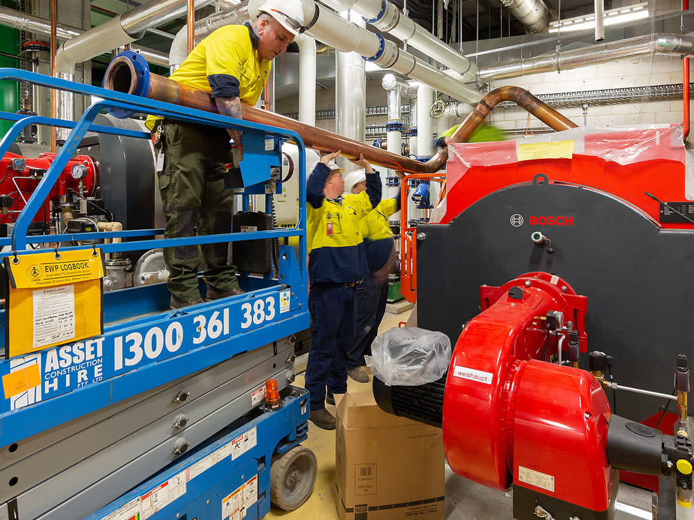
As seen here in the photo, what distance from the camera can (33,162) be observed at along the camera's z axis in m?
2.87

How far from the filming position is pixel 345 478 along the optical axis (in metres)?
2.23

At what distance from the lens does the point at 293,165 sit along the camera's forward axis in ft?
11.4

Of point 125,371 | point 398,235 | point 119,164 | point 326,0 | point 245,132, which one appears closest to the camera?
point 125,371

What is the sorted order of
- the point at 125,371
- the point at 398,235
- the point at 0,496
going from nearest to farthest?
the point at 0,496 < the point at 125,371 < the point at 398,235

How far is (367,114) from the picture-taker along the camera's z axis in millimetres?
10179

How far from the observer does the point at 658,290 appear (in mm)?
1980

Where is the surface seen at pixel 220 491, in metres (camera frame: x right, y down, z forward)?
(-0.52, 0.93, 1.95)

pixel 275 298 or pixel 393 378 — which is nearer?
pixel 393 378

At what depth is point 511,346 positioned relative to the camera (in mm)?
1425

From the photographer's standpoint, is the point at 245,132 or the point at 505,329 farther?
the point at 245,132

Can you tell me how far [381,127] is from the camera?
9.67 meters

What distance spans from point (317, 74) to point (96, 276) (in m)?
7.83

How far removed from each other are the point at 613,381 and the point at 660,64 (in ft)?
25.2

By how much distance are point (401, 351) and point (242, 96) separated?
1.48 metres

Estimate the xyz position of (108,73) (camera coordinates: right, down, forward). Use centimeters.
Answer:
(-96, -75, 188)

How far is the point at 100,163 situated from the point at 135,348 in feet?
5.07

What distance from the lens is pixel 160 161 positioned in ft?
7.43

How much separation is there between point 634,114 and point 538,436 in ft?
27.5

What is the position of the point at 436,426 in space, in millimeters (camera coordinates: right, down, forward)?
(289, 546, 1634)

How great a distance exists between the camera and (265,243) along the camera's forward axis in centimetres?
256

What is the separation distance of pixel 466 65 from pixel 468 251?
511 centimetres
